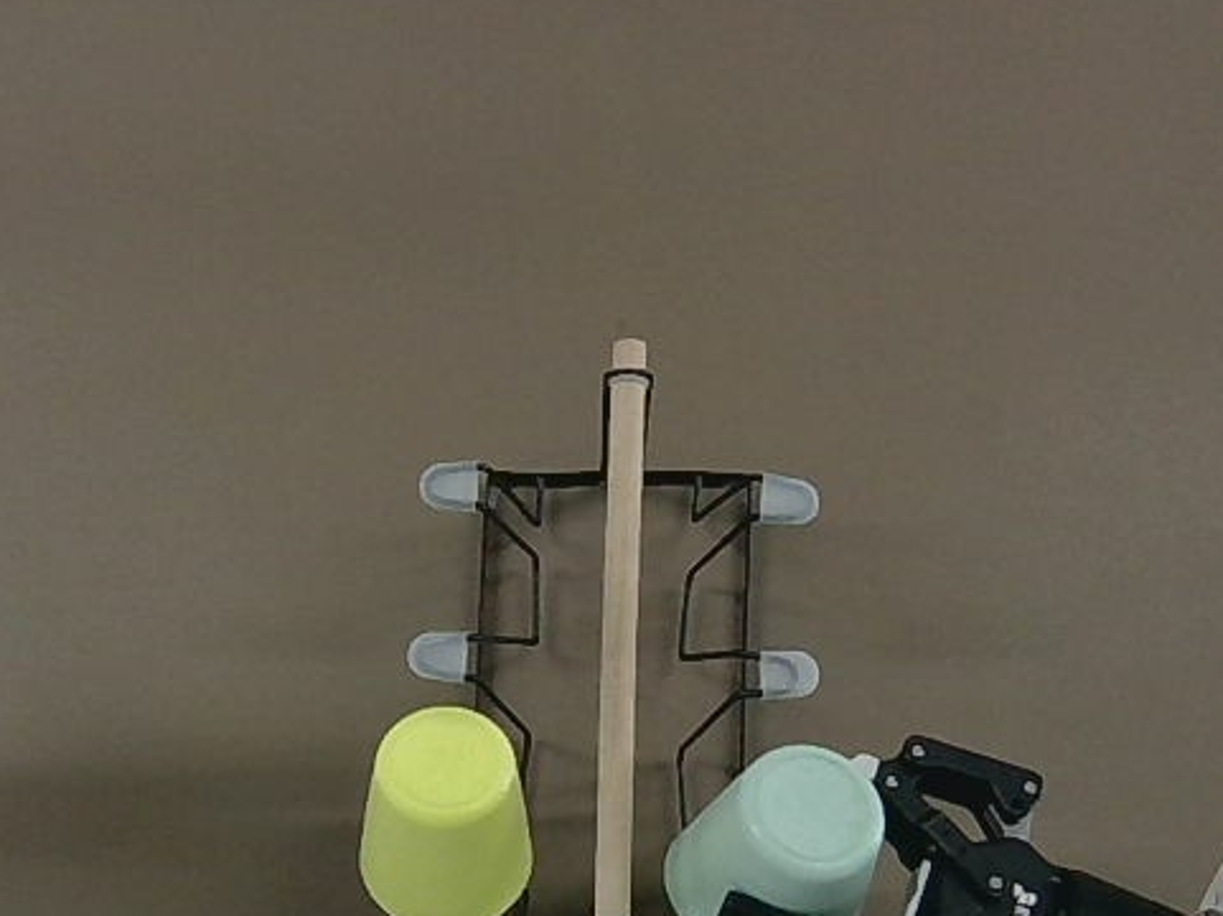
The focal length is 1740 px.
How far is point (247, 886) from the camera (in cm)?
84.9
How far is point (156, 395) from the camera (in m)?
0.88
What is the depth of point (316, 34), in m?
0.89
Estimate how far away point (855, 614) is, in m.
0.86
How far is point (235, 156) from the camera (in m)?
0.89
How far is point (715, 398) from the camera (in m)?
0.88
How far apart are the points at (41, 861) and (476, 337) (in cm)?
33.7
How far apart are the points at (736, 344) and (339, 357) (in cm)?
20.1
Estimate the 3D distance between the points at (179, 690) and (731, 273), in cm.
34.6
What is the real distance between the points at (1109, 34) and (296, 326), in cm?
44.3
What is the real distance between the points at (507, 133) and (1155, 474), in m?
0.37
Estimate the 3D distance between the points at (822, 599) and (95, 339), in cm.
38.9
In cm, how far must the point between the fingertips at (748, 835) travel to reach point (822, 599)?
20.6
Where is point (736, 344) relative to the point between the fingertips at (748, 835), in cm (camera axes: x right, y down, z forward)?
0.9, -23.4, 18.3
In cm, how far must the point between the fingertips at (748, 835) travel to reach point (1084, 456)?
31.1
